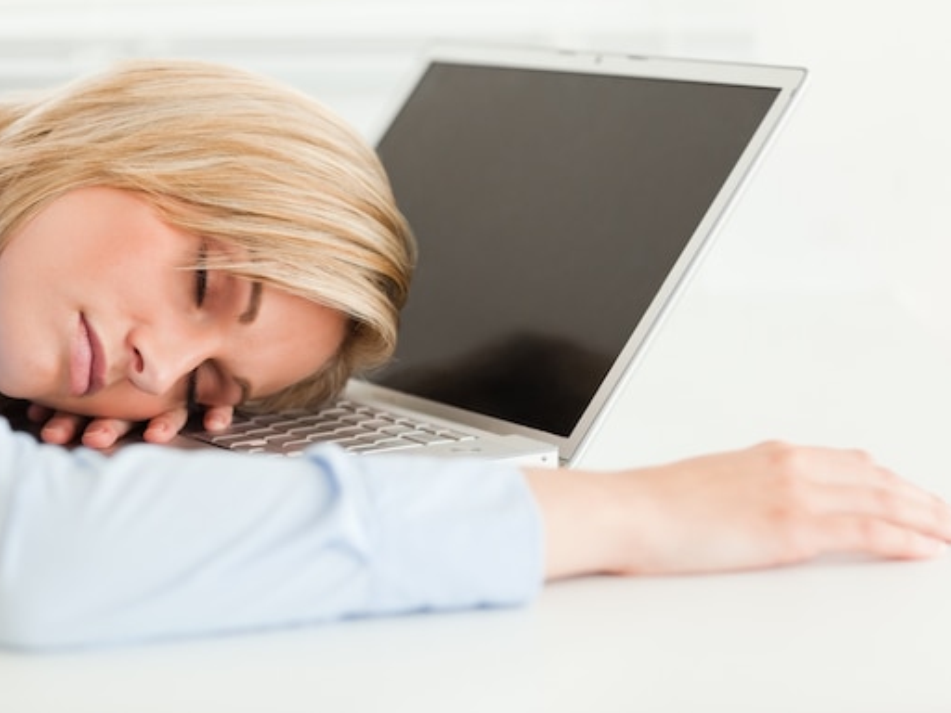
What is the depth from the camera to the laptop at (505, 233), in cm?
146.8
